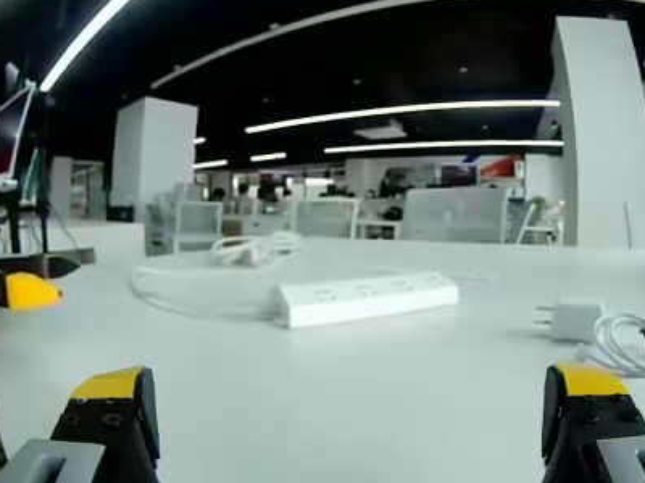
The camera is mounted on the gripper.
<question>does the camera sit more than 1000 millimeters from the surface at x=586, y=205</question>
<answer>Yes</answer>
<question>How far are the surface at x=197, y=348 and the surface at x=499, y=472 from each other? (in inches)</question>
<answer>9.4</answer>
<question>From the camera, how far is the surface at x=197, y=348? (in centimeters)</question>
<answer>26.4</answer>
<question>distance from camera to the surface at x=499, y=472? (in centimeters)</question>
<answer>11.1</answer>
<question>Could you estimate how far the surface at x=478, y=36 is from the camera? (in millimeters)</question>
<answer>2732</answer>
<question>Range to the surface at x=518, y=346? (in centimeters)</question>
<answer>25.1</answer>
